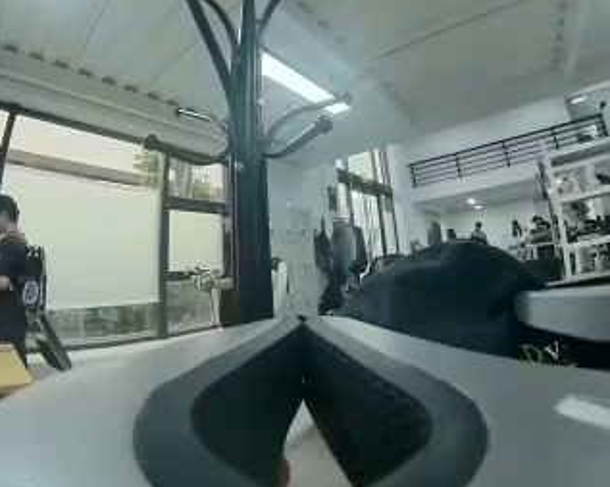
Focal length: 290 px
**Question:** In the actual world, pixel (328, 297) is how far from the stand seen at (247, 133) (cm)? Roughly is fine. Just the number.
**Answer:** 420

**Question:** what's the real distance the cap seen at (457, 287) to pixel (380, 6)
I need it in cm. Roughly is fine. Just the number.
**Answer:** 223

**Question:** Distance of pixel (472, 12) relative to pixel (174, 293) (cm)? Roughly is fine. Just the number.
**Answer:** 391

